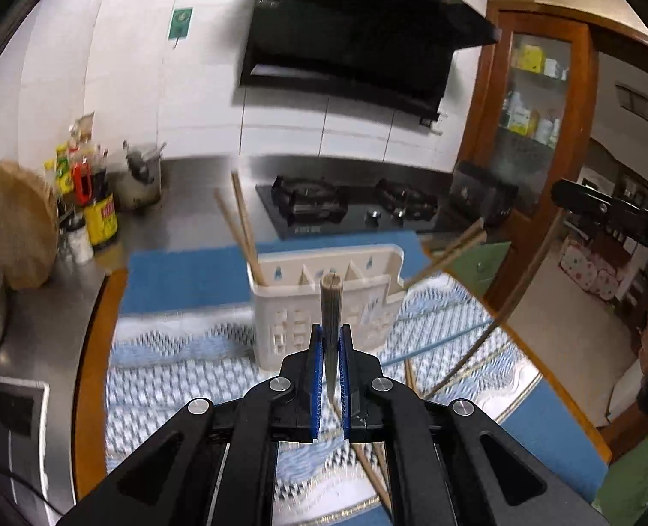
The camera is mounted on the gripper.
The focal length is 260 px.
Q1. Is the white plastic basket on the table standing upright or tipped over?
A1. The basket is standing upright on the table.

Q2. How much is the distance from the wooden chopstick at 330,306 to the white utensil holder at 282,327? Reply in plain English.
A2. I get 18 cm.

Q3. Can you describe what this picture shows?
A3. A black gripper holds a stick-like object over a table with a patterned blue and white cloth, a white basket and scattered wooden sticks, with a stove and a wooden cabinet behind.

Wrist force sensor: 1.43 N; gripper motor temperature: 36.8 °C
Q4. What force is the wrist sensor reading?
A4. 1.43 N

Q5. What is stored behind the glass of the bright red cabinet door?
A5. The door is brown wood, not red; bottles and containers are behind its glass.

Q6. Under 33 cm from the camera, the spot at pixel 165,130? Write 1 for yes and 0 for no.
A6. 0

